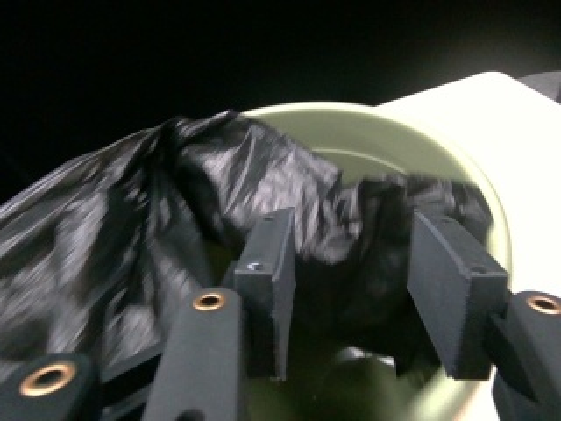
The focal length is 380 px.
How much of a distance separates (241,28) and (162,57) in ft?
0.772

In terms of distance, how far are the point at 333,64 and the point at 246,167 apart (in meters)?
1.138

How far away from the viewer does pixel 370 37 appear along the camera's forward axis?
1174 millimetres

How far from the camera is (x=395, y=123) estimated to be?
0.213 meters

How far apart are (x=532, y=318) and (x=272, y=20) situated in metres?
1.177

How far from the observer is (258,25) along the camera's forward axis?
109.3cm

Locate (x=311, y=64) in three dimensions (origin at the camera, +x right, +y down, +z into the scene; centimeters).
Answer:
(9.9, -46.0, 119.2)

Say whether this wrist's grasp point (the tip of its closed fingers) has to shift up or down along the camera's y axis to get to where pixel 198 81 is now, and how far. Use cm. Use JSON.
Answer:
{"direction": "up", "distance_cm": 39.1}

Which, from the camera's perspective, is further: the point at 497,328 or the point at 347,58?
the point at 347,58

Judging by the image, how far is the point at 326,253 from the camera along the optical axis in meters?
0.143

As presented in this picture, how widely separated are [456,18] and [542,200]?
41.33 inches

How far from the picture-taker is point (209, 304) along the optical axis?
2.80 inches

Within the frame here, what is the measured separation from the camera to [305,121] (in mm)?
248

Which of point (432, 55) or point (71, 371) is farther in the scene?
point (432, 55)

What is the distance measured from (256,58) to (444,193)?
1124 mm

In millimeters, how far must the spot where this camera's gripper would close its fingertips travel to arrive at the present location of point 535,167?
424

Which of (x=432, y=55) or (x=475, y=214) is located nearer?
(x=475, y=214)

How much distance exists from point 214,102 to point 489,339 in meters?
1.223

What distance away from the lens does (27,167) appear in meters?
1.236

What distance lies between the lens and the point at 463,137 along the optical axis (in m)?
0.493

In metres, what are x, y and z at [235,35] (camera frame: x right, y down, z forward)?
(-0.125, -0.498, 1.099)

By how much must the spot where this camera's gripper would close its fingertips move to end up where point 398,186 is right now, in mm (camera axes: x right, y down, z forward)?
(25, -15, 29)

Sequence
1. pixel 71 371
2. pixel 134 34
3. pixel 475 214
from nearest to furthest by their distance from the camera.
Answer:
pixel 71 371 → pixel 475 214 → pixel 134 34

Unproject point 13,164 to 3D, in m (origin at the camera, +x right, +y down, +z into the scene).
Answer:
(-0.801, -0.141, 1.220)

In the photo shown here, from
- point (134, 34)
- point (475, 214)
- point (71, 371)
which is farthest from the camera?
point (134, 34)

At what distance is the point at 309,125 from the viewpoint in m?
0.249

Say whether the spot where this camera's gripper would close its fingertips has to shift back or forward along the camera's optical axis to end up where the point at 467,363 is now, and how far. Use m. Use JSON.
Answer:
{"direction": "back", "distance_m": 0.038}
